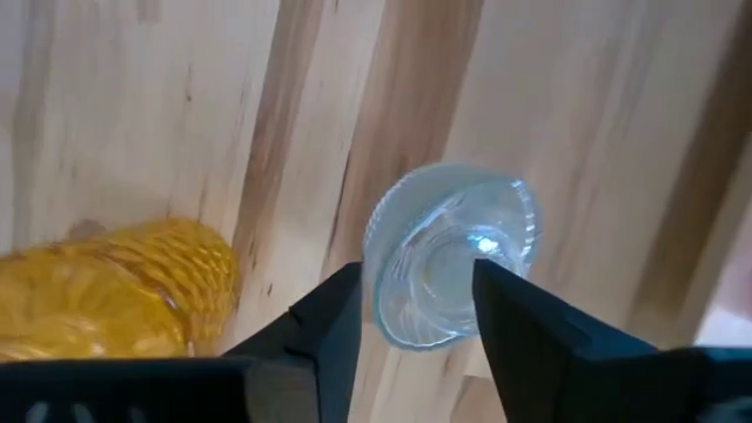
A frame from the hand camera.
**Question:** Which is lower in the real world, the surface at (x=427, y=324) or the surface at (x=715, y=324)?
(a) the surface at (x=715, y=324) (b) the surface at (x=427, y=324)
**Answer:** a

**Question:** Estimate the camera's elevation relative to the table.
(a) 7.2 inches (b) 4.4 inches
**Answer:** a

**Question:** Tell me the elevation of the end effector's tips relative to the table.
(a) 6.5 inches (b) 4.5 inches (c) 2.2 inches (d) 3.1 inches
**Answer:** d

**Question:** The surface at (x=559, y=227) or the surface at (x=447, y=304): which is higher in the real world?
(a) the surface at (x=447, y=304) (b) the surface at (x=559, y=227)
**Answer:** a

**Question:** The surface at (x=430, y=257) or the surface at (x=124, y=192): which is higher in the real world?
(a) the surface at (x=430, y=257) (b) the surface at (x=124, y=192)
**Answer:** a

